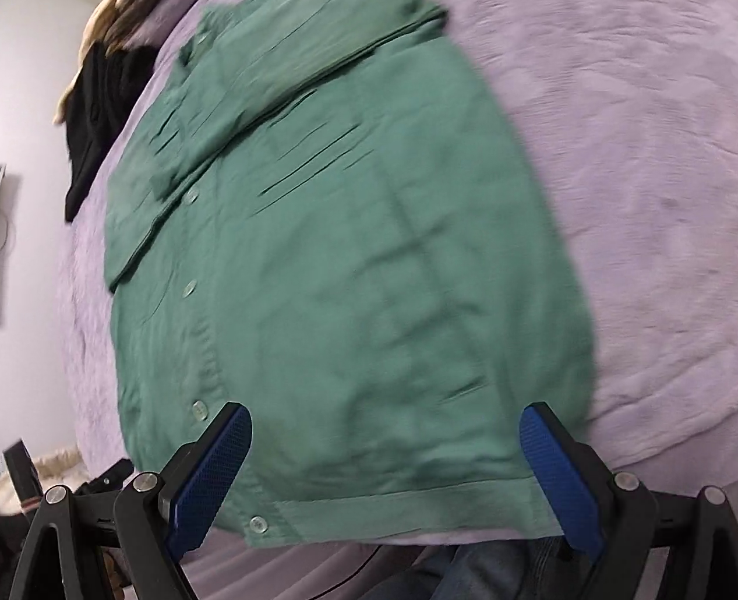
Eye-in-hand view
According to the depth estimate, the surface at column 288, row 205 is 9.1 inches from the camera.
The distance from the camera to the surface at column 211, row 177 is 11.9 inches.
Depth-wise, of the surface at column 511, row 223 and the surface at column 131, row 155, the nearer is the surface at column 511, row 223.
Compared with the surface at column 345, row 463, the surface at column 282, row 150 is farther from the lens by 2.4 inches.
